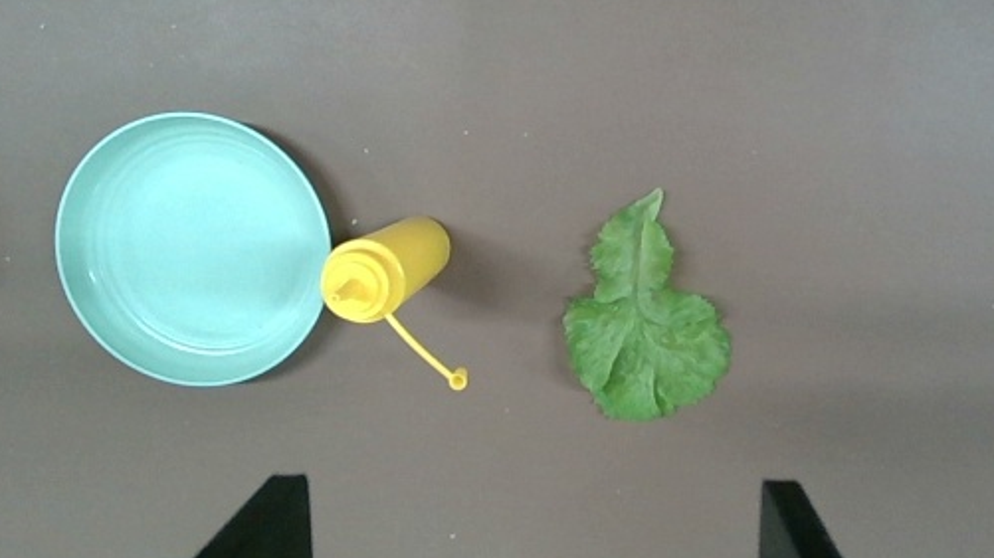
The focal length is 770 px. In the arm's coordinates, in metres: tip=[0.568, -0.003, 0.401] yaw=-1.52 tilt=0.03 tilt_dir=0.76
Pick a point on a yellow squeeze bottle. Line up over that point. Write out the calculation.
Yellow squeeze bottle: pixel (393, 274)
Where the gripper would land: (582, 247)
Offset right in the picture ≈ -0.102 m
Offset up in the picture ≈ 0.005 m, ignoring height (the point only appears below the landing spot because of the viewpoint)
Picture right, in the arm's axes = (cos(yaw), sin(yaw)) = (cos(-1.52), sin(-1.52)) = (0.051, -0.999)
Picture up, in the arm's axes = (-sin(yaw), cos(yaw)) = (0.999, 0.051)
Move = offset right × picture right + offset up × picture up = -0.102 × (0.051, -0.999) + 0.005 × (0.999, 0.051) = (0.000, 0.102) m
Target = tip + move = (0.568, -0.003) + (0.000, 0.102) = (0.568, 0.099) m
Distance to move = √(0.000² + 0.102²) = 0.102 m
Already lined up (within 0.02 m)? 0.102 ≥ 0.02, so no
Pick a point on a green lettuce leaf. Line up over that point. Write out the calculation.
Green lettuce leaf: pixel (644, 327)
Where the gripper would land: (582, 247)
Offset right in the picture ≈ 0.045 m
Offset up in the picture ≈ -0.058 m
Picture right, in the arm's axes = (cos(yaw), sin(yaw)) = (cos(-1.52), sin(-1.52)) = (0.051, -0.999)
Picture up, in the arm's axes = (-sin(yaw), cos(yaw)) = (0.999, 0.051)
Move = offset right × picture right + offset up × picture up = 0.045 × (0.051, -0.999) + (-0.058) × (0.999, 0.051) = (-0.056, -0.048) m
Target = tip + move = (0.568, -0.003) + (-0.056, -0.048) = (0.512, -0.051) m
Distance to move = √((-0.056)² + (-0.048)²) = 0.074 m
Already lined up (within 0.02 m)? 0.074 ≥ 0.02, so no
